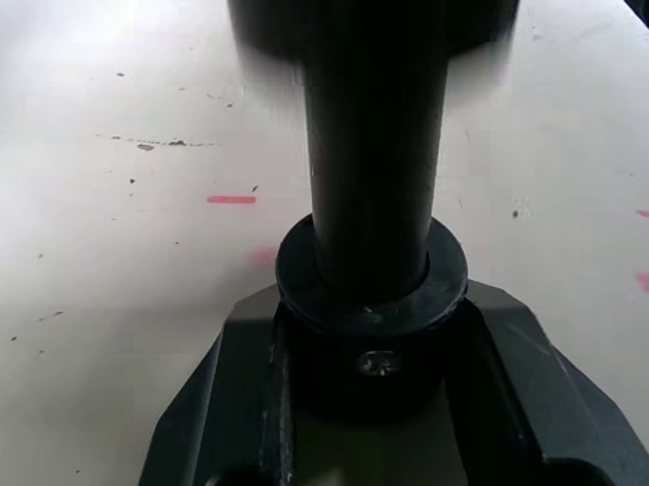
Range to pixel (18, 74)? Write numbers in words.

Sixteen centimetres

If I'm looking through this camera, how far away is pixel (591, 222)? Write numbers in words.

Thirteen centimetres

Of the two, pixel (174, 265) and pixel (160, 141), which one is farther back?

Pixel (160, 141)

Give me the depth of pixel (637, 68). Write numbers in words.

Eighteen centimetres

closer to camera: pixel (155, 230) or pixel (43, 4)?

Pixel (155, 230)

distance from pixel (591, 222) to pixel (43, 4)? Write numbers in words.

Nineteen centimetres

